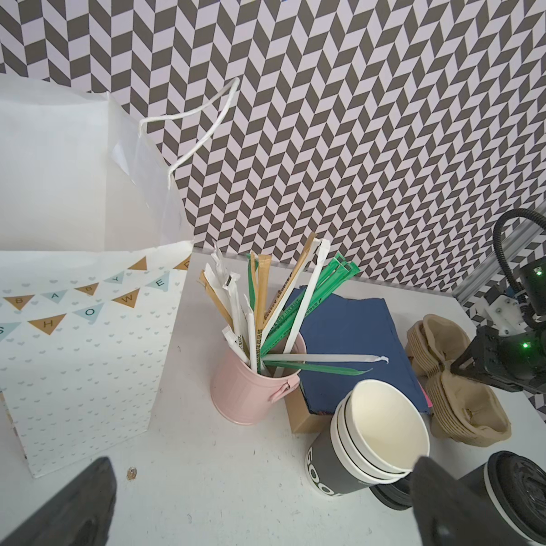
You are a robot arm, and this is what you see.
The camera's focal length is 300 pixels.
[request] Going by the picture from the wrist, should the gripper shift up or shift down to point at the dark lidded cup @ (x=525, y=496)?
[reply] Down.
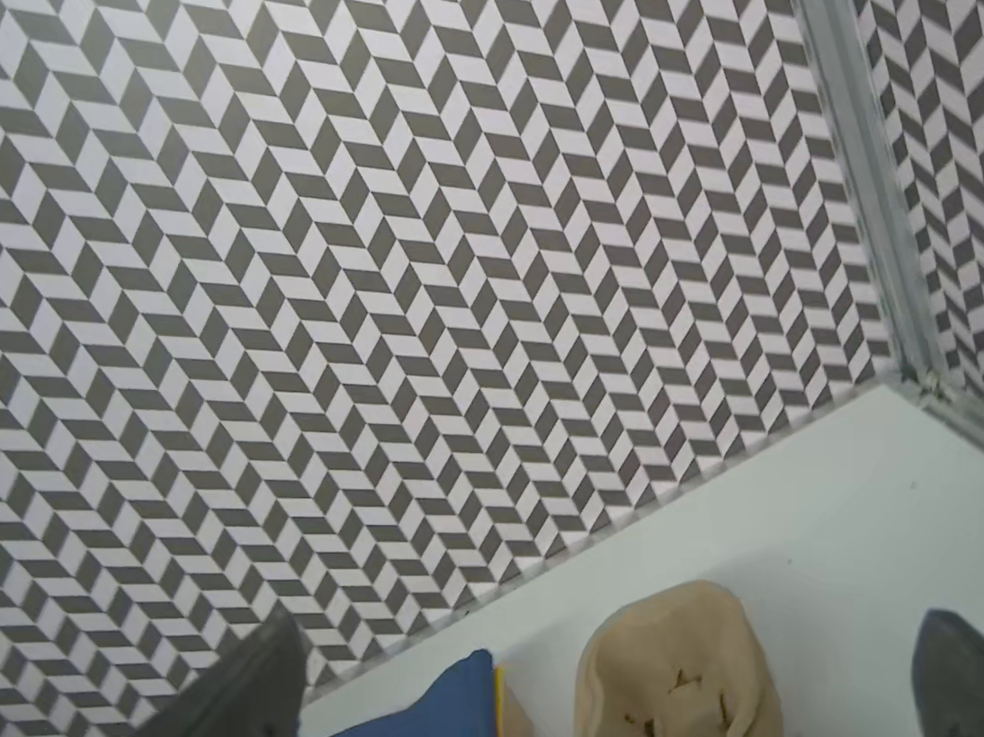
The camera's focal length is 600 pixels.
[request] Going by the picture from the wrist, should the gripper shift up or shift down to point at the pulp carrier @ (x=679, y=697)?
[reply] Down.
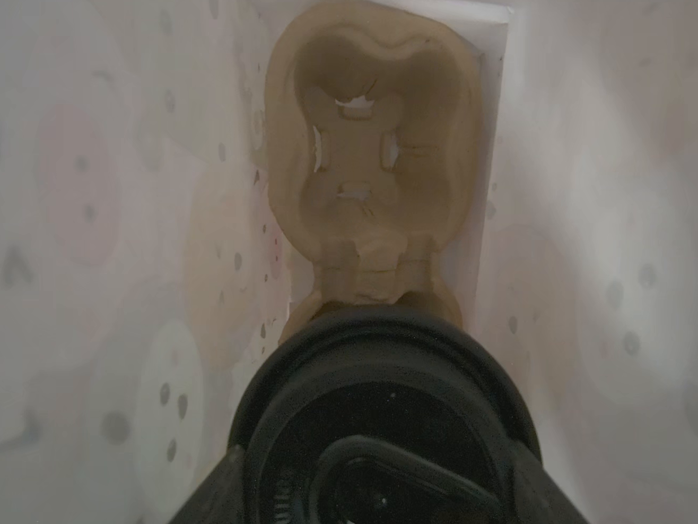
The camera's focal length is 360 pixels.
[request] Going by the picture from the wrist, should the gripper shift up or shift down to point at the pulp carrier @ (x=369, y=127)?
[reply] Up.
